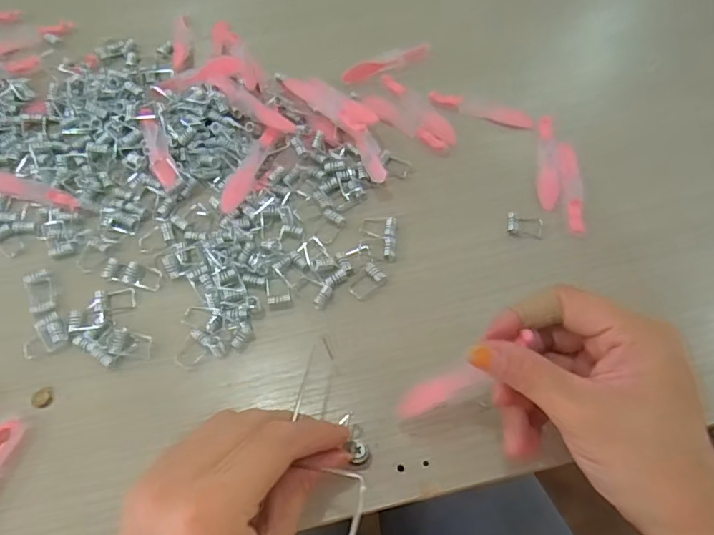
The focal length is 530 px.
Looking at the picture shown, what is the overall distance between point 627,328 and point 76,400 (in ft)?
0.919

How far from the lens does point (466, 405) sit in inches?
11.23

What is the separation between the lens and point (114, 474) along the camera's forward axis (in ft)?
0.900

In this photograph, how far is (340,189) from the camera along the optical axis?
355mm

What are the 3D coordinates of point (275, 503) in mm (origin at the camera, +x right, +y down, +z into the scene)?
(-35, 102, 228)

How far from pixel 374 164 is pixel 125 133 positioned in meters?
0.174

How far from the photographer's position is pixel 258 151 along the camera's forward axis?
1.162 feet

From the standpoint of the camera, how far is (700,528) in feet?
0.671

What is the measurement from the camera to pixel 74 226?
1.107 feet

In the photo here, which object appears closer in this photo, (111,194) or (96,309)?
(96,309)

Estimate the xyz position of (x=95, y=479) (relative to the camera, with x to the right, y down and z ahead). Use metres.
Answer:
(-0.134, 0.109, 0.272)

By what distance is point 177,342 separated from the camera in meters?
0.304

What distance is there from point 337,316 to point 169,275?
0.350 ft

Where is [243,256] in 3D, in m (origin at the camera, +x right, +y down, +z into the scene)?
(-0.070, -0.007, 0.325)

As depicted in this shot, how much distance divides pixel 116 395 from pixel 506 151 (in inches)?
11.77

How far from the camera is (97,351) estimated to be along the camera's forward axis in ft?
0.967

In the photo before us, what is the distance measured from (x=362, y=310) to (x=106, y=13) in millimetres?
1219

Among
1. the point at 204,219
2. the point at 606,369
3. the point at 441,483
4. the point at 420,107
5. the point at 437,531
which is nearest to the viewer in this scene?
the point at 606,369

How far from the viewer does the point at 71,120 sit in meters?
0.372

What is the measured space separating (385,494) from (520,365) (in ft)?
0.328

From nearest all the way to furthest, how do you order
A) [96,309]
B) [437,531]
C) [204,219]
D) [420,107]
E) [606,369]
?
[606,369], [96,309], [204,219], [420,107], [437,531]

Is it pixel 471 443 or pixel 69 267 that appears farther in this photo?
pixel 69 267

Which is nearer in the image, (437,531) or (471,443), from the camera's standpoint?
(471,443)
